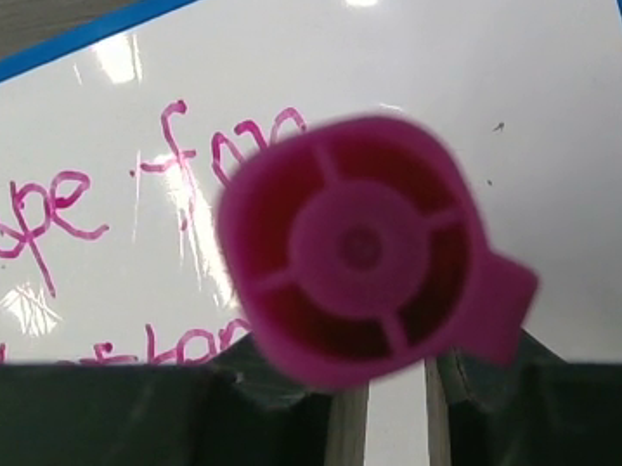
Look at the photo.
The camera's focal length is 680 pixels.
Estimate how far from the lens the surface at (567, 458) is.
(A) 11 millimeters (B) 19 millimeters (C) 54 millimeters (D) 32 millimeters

D

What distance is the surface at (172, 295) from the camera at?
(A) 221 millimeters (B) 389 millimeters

A

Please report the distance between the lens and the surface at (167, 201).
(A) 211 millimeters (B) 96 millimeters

A

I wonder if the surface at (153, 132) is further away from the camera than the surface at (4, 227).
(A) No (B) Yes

A

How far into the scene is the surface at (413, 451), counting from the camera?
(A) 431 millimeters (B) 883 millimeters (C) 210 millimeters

C

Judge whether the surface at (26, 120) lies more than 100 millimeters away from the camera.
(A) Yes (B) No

A

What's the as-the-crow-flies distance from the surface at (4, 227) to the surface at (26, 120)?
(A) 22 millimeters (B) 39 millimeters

B

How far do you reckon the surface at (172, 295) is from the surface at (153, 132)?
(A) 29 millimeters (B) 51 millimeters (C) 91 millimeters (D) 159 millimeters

B

